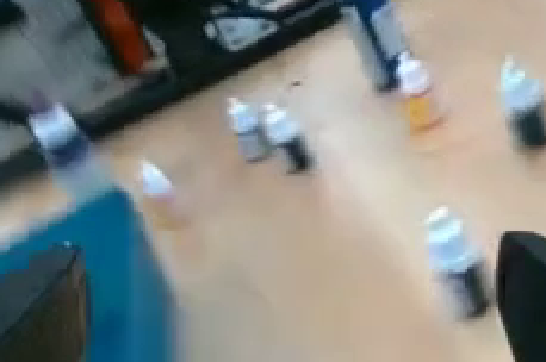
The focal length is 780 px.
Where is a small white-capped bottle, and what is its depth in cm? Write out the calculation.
Pixel: (454, 253)
Opposite edges: (432, 211), (483, 314)
Size in the image = √((483 − 432)² + (314 − 211)²) = 115 px
Actual size ≈ 4.9 cm
Distance from the camera = focal length × actual size / size in the image = 780 × 4.9 / 115 = 33.2 cm
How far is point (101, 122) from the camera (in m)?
0.760
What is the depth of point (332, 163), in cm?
50.3
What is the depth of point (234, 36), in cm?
75.8
